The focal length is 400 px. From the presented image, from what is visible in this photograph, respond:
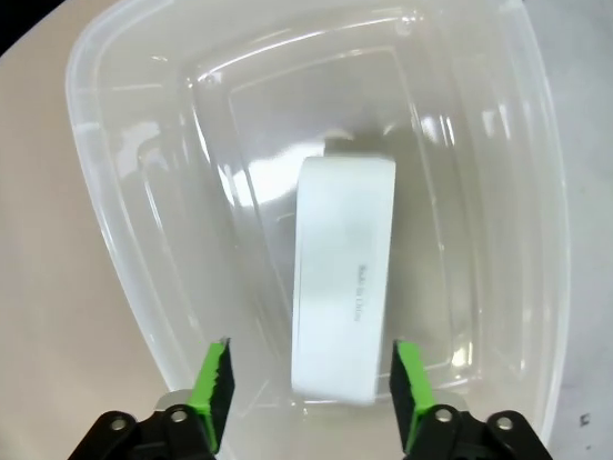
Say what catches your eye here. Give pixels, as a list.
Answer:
- unwrapped clock (344,276)
- clear plastic bin (136,249)

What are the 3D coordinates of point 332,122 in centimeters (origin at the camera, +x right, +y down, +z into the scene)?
(1.7, -6.9, 25.4)

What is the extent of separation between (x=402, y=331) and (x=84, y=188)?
0.915 ft

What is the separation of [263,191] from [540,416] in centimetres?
22.6

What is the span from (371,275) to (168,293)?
0.111 metres

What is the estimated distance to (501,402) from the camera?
0.962ft

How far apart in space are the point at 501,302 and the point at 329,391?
0.453 feet

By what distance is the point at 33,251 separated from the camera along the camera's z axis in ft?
1.075

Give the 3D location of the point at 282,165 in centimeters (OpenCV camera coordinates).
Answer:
(-1.6, -4.4, 26.8)

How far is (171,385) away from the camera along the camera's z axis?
0.667 ft

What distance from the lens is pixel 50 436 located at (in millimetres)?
427

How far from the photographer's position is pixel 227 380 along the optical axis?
125 millimetres

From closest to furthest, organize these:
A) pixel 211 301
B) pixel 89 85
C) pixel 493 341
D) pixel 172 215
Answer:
1. pixel 89 85
2. pixel 172 215
3. pixel 211 301
4. pixel 493 341

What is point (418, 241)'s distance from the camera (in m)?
0.269

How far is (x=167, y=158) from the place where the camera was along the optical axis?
0.229 meters

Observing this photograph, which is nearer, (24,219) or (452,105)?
(452,105)

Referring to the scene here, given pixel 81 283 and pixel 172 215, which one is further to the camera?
pixel 81 283

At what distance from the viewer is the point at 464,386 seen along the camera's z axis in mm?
297
